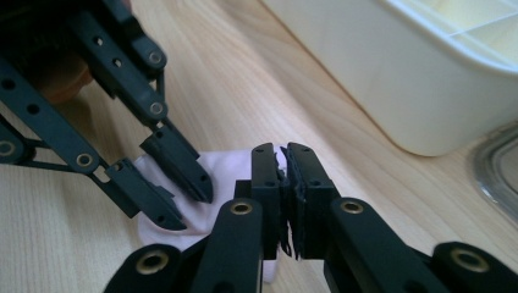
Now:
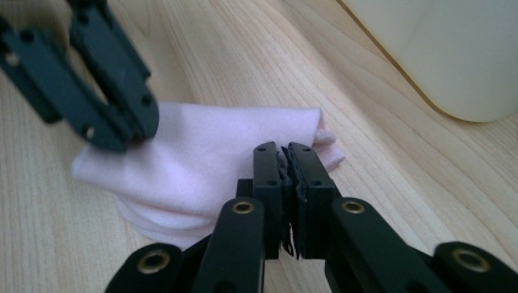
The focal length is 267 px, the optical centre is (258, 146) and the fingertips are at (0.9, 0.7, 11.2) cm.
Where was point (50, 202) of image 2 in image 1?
[73, 244]
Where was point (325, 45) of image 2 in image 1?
[302, 95]
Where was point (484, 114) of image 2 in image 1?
[434, 150]
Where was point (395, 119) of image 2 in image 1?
[363, 156]
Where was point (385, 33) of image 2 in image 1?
[350, 83]
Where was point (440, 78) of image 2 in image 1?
[396, 121]
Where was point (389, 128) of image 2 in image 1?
[358, 165]
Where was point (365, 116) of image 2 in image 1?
[338, 155]
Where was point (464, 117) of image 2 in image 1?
[420, 152]
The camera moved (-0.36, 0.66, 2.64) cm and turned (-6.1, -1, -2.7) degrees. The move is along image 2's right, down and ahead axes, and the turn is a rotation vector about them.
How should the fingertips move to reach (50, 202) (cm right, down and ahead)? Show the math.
Match in image 1: (73, 244)
Lens distortion: small
With the camera's turn undone = (73, 244) rotated by (6.1, 1, 2.7) degrees = (82, 204)
Shift in x = 82 - 50 = 32 px
Pixels from centre = 82 - 258 = -176 px
Depth = (focal length * move right - pixels from centre * move ahead) / shift = (267 * (-0.36) - (-176) * 2.64) / 32 = (-96.12 - (-464.64)) / 32 = 368.52 / 32 = 11.5 cm
Right of the camera = (x - centre x) * depth / focal length = (50 - 258) * 11.5 / 267 = -9.0 cm
Down from the camera = (y - centre y) * depth / focal length = (202 - 146) * 11.5 / 267 = 2.4 cm
From the fingertips = (right, down, depth) - fingertips = (-9.0, 2.4, 11.5) - (0.9, 0.7, 11.2) = (-9.9, 1.7, 0.3) cm
Would the fingertips close on that exact spot? no
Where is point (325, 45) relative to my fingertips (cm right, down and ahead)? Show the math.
Match in image 1: (302, 95)
Lens distortion: small
With the camera's turn undone = (302, 95) rotated by (6.1, 1, 2.7) degrees = (311, 67)
Shift in y = 67 - 45 = 22 px
Pixels from centre = 67 - 146 = -79 px
Depth = (focal length * move down - pixels from centre * move ahead) / shift = (267 * 0.66 - (-79) * 2.64) / 22 = (176.22 - (-208.56)) / 22 = 384.78 / 22 = 17.5 cm
Right of the camera = (x - centre x) * depth / focal length = (325 - 258) * 17.5 / 267 = 4.4 cm
Down from the camera = (y - centre y) * depth / focal length = (45 - 146) * 17.5 / 267 = -6.6 cm
From the fingertips = (right, down, depth) - fingertips = (4.4, -6.6, 17.5) - (0.9, 0.7, 11.2) = (3.5, -7.3, 6.3) cm
Would the fingertips close on that exact spot? no
